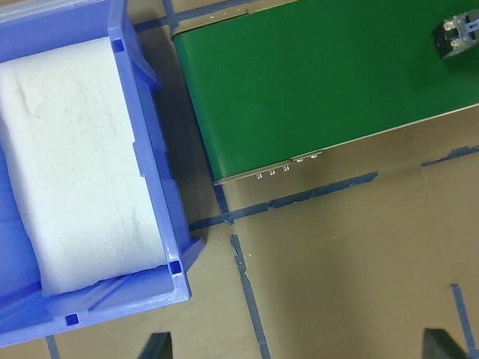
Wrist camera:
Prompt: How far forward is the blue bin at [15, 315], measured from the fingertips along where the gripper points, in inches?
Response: Approximately 9.0 inches

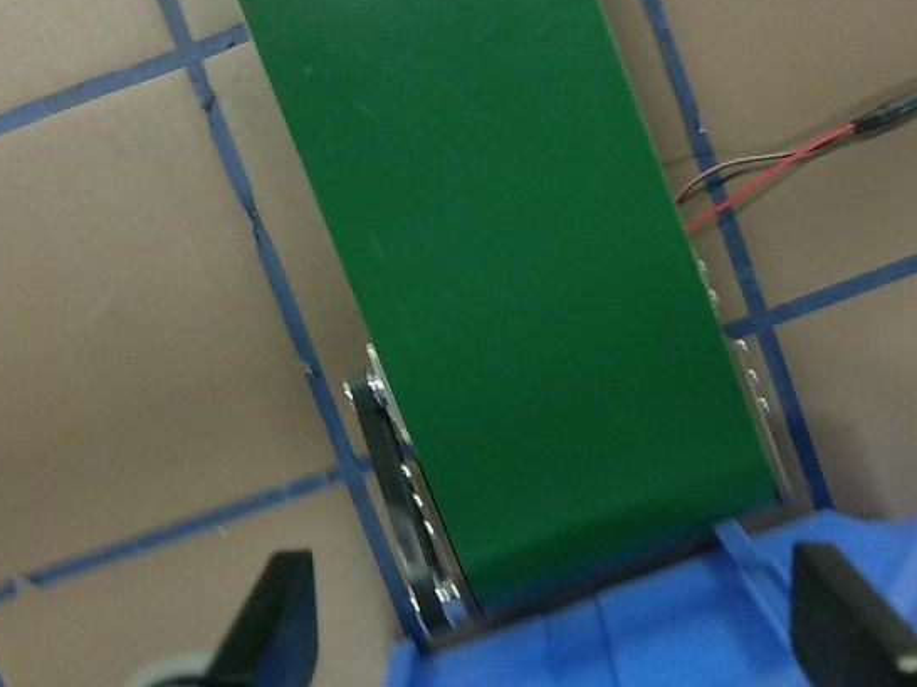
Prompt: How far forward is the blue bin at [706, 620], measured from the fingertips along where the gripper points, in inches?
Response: Approximately 7.4 inches

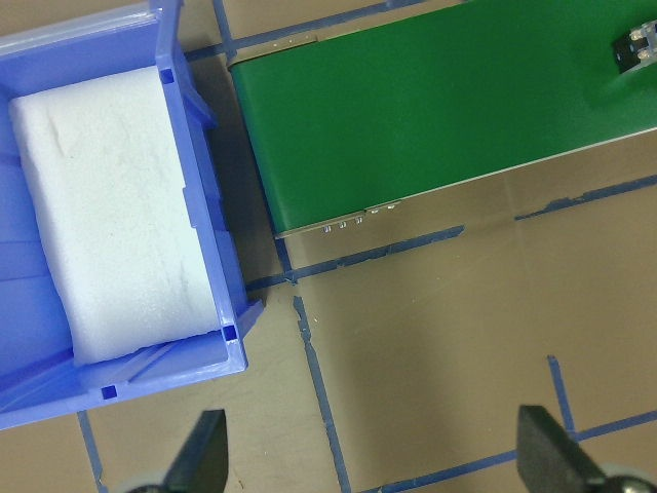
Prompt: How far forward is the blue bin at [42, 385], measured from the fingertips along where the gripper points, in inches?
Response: Approximately 9.2 inches

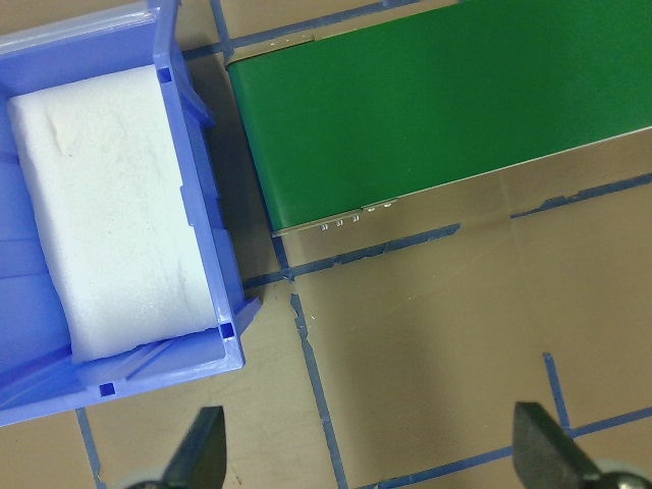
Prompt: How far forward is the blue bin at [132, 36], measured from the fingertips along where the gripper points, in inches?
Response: Approximately 10.7 inches

